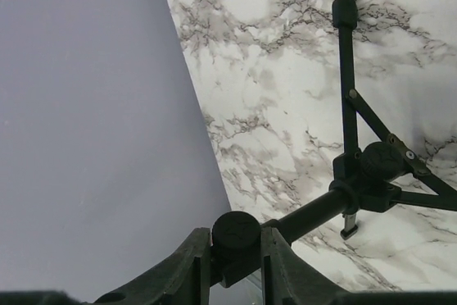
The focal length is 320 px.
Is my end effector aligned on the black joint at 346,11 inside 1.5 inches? No
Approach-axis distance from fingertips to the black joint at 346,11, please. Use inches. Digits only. 5.5
